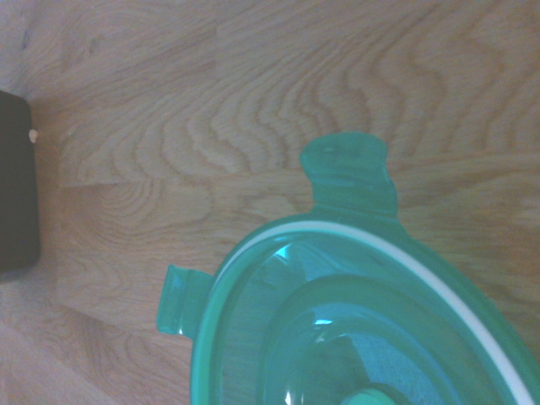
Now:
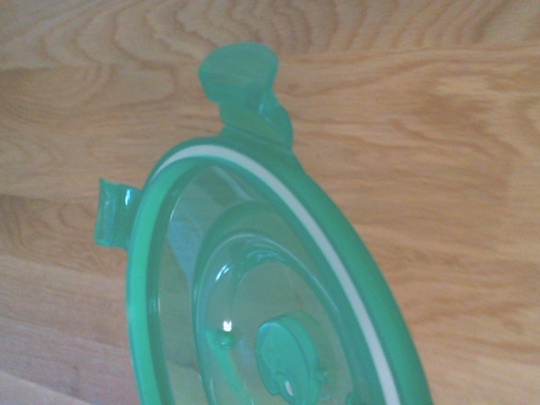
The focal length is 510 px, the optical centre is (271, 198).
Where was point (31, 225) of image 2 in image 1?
[106, 350]
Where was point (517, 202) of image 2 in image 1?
out of view
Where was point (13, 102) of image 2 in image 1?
[94, 220]
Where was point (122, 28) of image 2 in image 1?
[168, 141]
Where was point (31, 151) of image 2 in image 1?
[106, 271]
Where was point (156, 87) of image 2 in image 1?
[196, 206]
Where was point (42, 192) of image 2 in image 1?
[113, 316]
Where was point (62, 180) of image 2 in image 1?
[127, 304]
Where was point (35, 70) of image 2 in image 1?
[108, 188]
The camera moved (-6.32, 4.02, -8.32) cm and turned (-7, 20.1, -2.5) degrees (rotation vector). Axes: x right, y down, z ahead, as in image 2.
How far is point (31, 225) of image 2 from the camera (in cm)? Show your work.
In image 1: (106, 350)
Lens distortion: small
With the camera's turn undone = (106, 350) rotated by (7, -20.1, 2.5) degrees = (-125, 295)
Shift in x = -125 − 31 = -156 px
Pixels from centre = -125 − 271 = -396 px
Depth = (focal length × move right − pixels from centre × move ahead) ÷ shift = (510 × (-6.32) − (-396) × (-8.32)) ÷ (-156) = (-3223.2 − 3294.72) ÷ (-156) = -6517.92 ÷ (-156) = 41.8 cm
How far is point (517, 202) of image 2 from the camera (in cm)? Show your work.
In image 1: out of view, so can't triangulate
Depth by eye ≈ 24.0 cm
